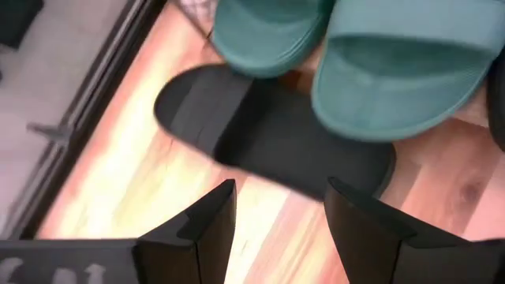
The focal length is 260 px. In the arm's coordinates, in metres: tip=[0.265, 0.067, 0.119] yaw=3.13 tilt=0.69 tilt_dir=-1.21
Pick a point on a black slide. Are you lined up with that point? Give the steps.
Black slide: at (245, 119)
Going straight down, the gripper lands at: (308, 205)
Offset right in the image ≈ -0.045 m
Offset up in the image ≈ 0.070 m
Image right, in the arm's axes = (cos(yaw), sin(yaw)) = (cos(3.13), sin(3.13)) = (-1.000, 0.012)
Image up, in the arm's axes = (-sin(yaw), cos(yaw)) = (-0.012, -1.000)
Move = offset right × image right + offset up × image up = -0.045 × (-1.000, 0.012) + 0.070 × (-0.012, -1.000) = (0.044, -0.071) m
Target = tip + move = (0.265, 0.067) + (0.044, -0.071) = (0.309, -0.004) m
Length of the move = √(0.044² + (-0.071)²) = 0.084 m
Lined up (within 0.02 m)? 0.084 ≥ 0.02, so no
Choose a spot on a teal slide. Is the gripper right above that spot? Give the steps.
Teal slide: at (411, 51)
Going straight down, the gripper lands at: (308, 205)
Offset right in the image ≈ 0.078 m
Offset up in the image ≈ 0.090 m
Image right, in the arm's axes = (cos(yaw), sin(yaw)) = (cos(3.13), sin(3.13)) = (-1.000, 0.012)
Image up, in the arm's axes = (-sin(yaw), cos(yaw)) = (-0.012, -1.000)
Move = offset right × image right + offset up × image up = 0.078 × (-1.000, 0.012) + 0.090 × (-0.012, -1.000) = (-0.079, -0.089) m
Target = tip + move = (0.265, 0.067) + (-0.079, -0.089) = (0.186, -0.022) m
Length of the move = √((-0.079)² + (-0.089)²) = 0.119 m
Lined up (within 0.02 m)? 0.119 ≥ 0.02, so no
